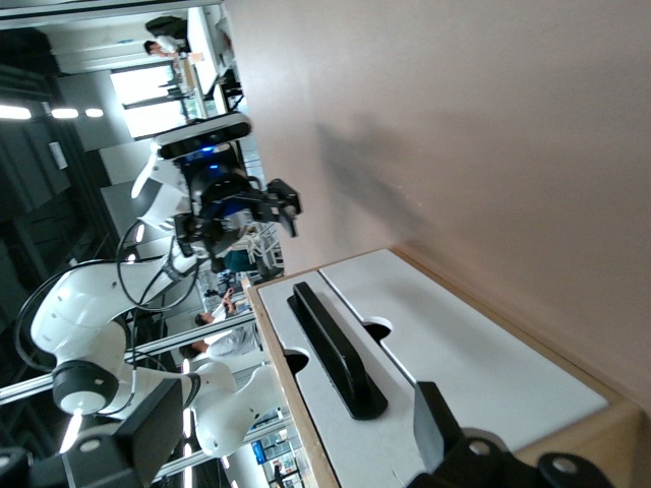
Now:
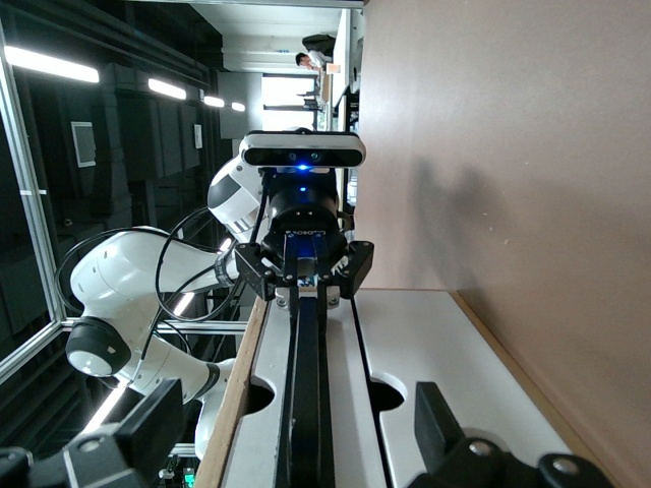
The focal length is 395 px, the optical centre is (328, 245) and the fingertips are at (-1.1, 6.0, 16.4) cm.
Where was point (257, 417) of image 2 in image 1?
[305, 371]
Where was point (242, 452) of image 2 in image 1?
[309, 392]
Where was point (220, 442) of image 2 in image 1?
[292, 392]
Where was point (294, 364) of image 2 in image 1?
[319, 325]
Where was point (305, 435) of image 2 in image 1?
[354, 360]
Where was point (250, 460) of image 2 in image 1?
[317, 393]
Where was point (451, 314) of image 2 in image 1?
[396, 265]
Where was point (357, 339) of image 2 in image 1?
[341, 301]
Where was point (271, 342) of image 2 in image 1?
[282, 324]
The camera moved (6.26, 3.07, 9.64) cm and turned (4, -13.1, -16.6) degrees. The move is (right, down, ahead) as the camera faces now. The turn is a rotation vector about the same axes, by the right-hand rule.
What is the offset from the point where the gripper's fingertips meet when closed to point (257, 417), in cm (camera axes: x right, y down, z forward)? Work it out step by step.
Match in image 1: (305, 371)
Lens distortion: small
With the camera's turn undone = (305, 371) rotated by (-4, 13.1, 16.6) degrees = (355, 403)
Shift in x = 355 - 257 = 98 px
Pixels from centre = 355 - 328 = 27 px
Depth = (focal length * move right - pixels from centre * move ahead) / shift = (395 * 6.26 - 27 * 9.64) / 98 = (2472.7 - 260.28) / 98 = 2212.42 / 98 = 22.6 cm
Right of the camera = (x - centre x) * depth / focal length = (257 - 328) * 22.6 / 395 = -4.1 cm
Down from the camera = (y - centre y) * depth / focal length = (417 - 245) * 22.6 / 395 = 9.8 cm
Offset = (right, down, depth) - fingertips = (-4.1, 9.8, 22.6) - (-1.1, 6.0, 16.4) = (-3.0, 3.8, 6.2) cm
Between the fingers? no
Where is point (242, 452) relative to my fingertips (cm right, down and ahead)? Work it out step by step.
Match in image 1: (309, 392)
Lens distortion: small
With the camera's turn undone = (309, 392) rotated by (-4, 13.1, 16.6) degrees = (353, 426)
Shift in x = 353 - 242 = 111 px
Pixels from centre = 353 - 328 = 25 px
Depth = (focal length * move right - pixels from centre * move ahead) / shift = (395 * 6.26 - 25 * 9.64) / 111 = (2472.7 - 241) / 111 = 2231.7 / 111 = 20.1 cm
Right of the camera ~ -4.4 cm
Down from the camera ~ 10.7 cm
Offset = (right, down, depth) - fingertips = (-4.4, 10.7, 20.1) - (-1.1, 6.0, 16.4) = (-3.3, 4.7, 3.7) cm
Between the fingers? no
